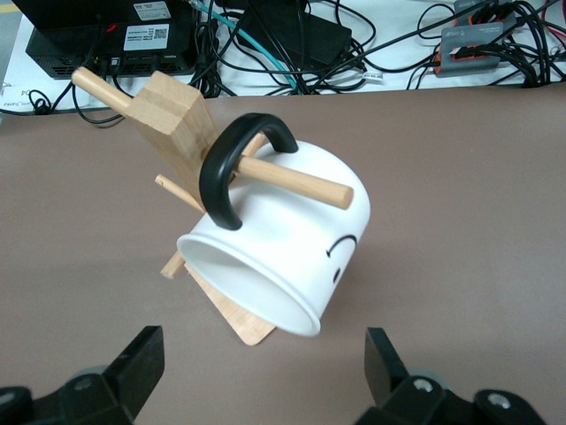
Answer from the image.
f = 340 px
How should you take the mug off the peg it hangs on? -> Slide its handle off the peg gently
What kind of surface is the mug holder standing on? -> A plain brownish tabletop
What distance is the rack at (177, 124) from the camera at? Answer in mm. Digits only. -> 144
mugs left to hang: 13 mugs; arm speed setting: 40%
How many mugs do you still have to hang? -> I still have 13 mugs left to hang.
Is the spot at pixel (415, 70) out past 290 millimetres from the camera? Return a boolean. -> true
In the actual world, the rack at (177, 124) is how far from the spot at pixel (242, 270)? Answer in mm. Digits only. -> 133
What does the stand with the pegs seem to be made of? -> It seems to be made of light-coloured wood.
